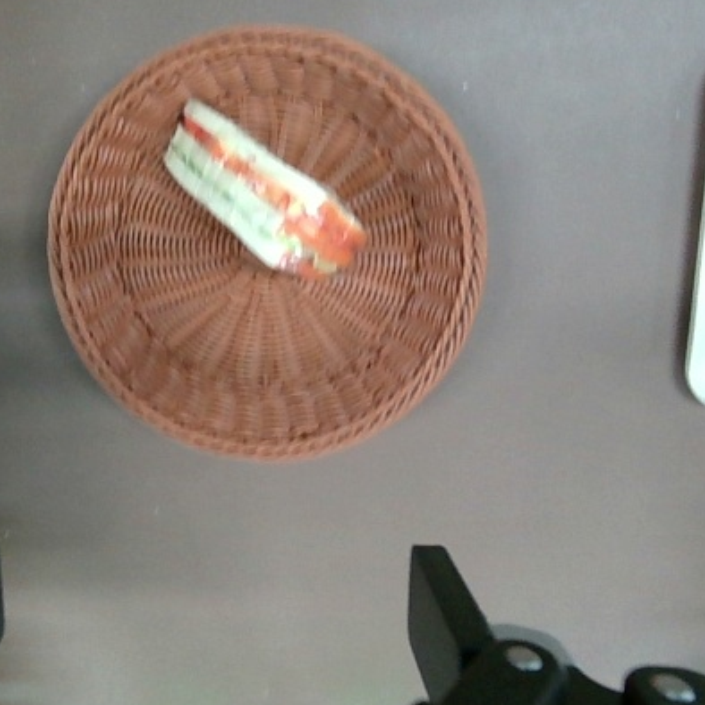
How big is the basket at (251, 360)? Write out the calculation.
True size ≈ 29.3 cm
Edge pixels: (49, 243), (484, 243)
Apparent size = 484 - 49 = 435 px
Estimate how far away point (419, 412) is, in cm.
55.5
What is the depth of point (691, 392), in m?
0.538
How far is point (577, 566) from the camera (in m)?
0.591
